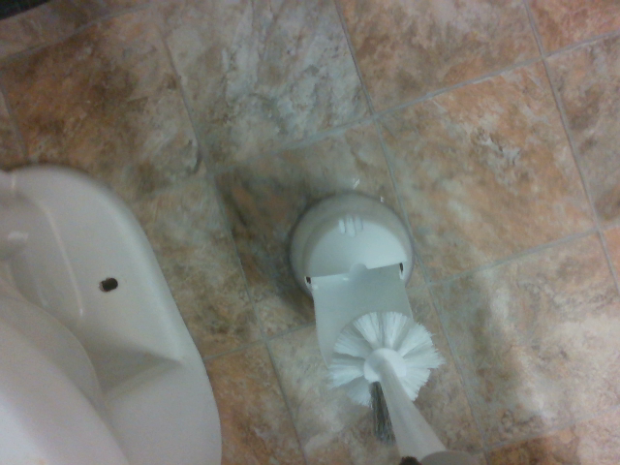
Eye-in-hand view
What's the depth to the small white brush holder at <351, 243>? Reply in plain English. Write 'can't see it' for anything that's not in the picture.
Answer:
Its depth is about 48.9 centimeters.
How far is the surface at <297, 421> from the surface at <56, 275>? Reply in plain English.
Answer:
Roughly 31.3 centimeters.
